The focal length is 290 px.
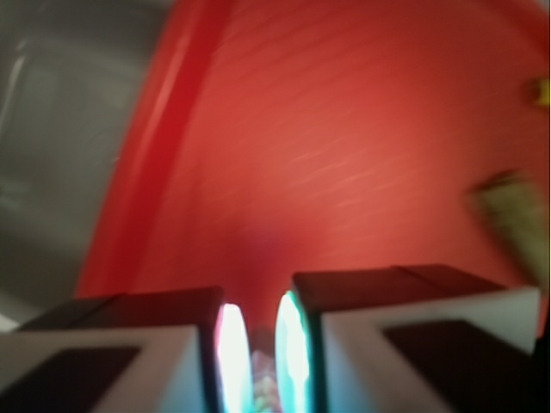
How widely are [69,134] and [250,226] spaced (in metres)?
0.09

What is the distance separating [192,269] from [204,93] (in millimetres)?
72

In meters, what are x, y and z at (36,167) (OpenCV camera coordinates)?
(-0.100, -0.019, 0.119)

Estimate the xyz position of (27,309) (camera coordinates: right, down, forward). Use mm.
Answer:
(-113, 48, 127)

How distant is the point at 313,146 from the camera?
11.3 cm

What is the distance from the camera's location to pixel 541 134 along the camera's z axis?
0.11 m

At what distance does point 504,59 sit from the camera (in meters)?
0.11

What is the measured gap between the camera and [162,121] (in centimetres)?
10.1

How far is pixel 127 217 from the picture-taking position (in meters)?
0.11

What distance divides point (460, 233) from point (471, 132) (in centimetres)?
4.2

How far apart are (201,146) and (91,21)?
0.07 metres

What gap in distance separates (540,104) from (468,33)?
0.148 ft

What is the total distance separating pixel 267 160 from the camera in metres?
0.11

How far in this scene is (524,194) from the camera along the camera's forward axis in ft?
0.35

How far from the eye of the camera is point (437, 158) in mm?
112

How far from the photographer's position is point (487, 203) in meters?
0.11

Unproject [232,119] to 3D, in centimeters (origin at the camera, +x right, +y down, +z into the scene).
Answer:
(-1.2, -3.6, 11.2)

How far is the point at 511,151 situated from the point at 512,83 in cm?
2.9
